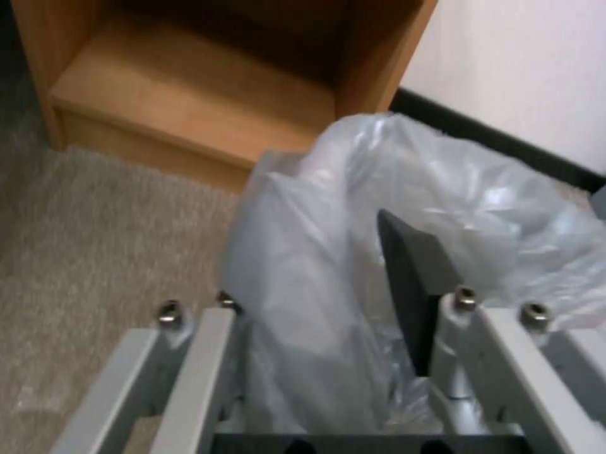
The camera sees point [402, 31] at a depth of 0.331 m.
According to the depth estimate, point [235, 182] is 0.451 m from the camera.
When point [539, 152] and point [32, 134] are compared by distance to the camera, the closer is point [32, 134].
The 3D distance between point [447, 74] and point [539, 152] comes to 0.315 m.
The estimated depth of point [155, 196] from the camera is 0.420 m.
